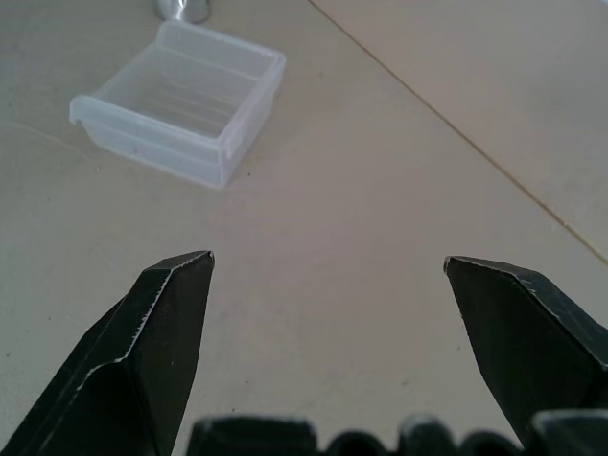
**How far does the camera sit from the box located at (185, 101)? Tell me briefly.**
From the viewpoint of this photo, the box located at (185, 101) is 28.5 centimeters away.

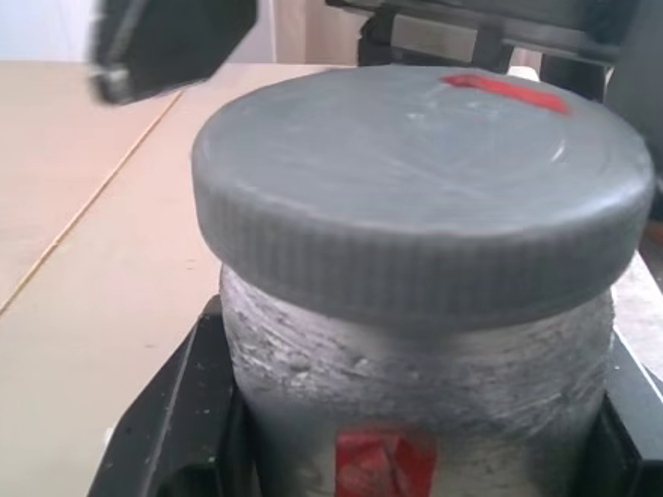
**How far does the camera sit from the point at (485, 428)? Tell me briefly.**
From the viewpoint of this photo, the point at (485, 428) is 5.7 centimeters away.

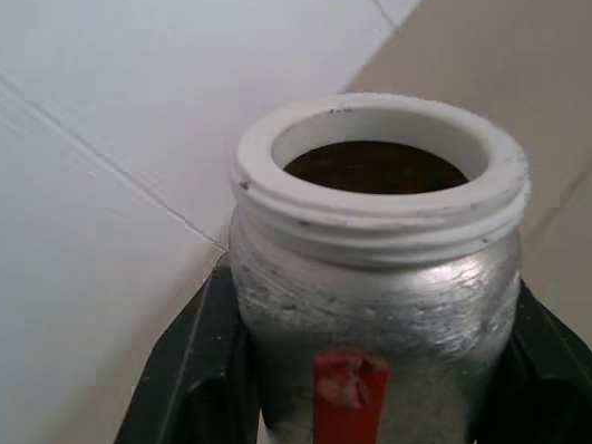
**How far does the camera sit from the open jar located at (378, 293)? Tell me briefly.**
From the viewpoint of this photo, the open jar located at (378, 293) is 5.4 centimeters away.

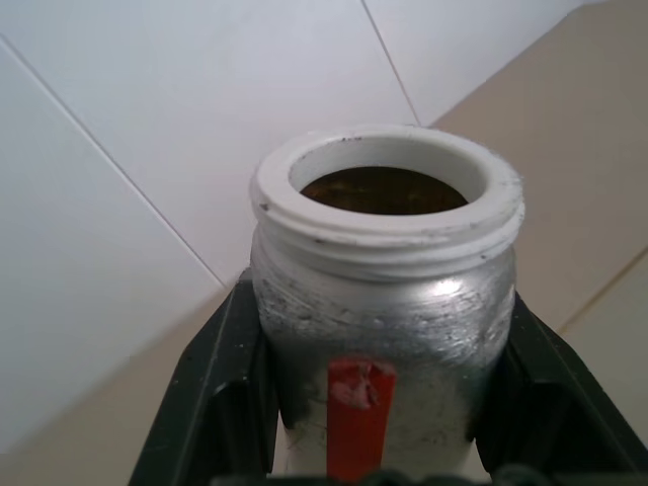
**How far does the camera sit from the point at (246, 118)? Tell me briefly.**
From the viewpoint of this photo, the point at (246, 118) is 55.8 centimeters away.

